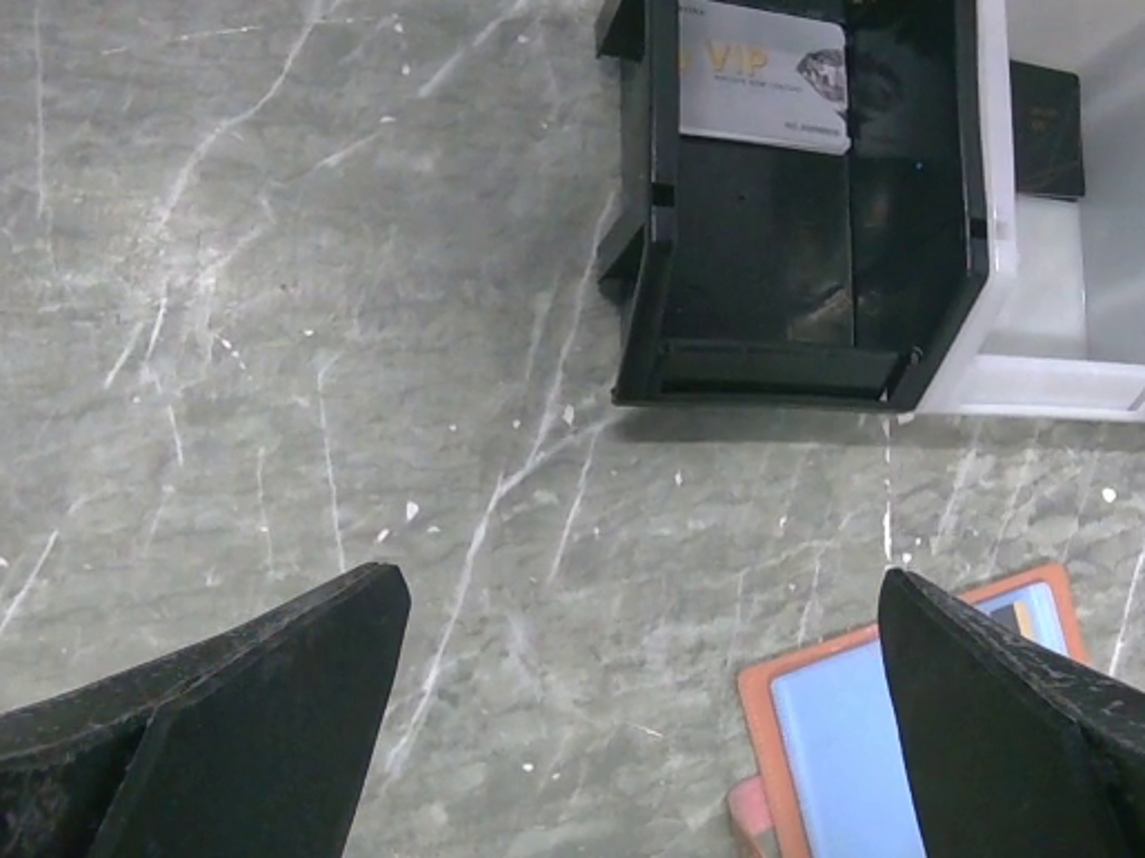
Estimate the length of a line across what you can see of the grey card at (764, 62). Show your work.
Real span: about 5.6 cm
Endpoints: (754, 142), (771, 12)
Span in pixels = sqrt((771 - 754)^2 + (142 - 12)^2) = 131 px
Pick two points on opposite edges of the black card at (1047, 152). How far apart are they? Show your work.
Real span: about 6.1 cm
Endpoints: (1044, 68), (1050, 199)
Span in pixels = sqrt((1050 - 1044)^2 + (199 - 68)^2) = 131 px
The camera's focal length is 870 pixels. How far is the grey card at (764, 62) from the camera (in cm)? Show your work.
Distance from the camera = focal length * real span / span in pixels = 870 * 5.6 / 131 = 37.2 cm
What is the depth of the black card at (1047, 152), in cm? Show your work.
Distance from the camera = focal length * real span / span in pixels = 870 * 6.1 / 131 = 40.5 cm
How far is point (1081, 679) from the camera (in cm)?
9.5
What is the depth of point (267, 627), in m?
0.107
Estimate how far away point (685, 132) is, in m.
0.344
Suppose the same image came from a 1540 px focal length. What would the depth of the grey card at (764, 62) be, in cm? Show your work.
Distance from the camera = focal length * real span / span in pixels = 1540 * 5.6 / 131 = 65.8 cm
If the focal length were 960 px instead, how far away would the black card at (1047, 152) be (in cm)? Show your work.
Distance from the camera = focal length * real span / span in pixels = 960 * 6.1 / 131 = 44.7 cm
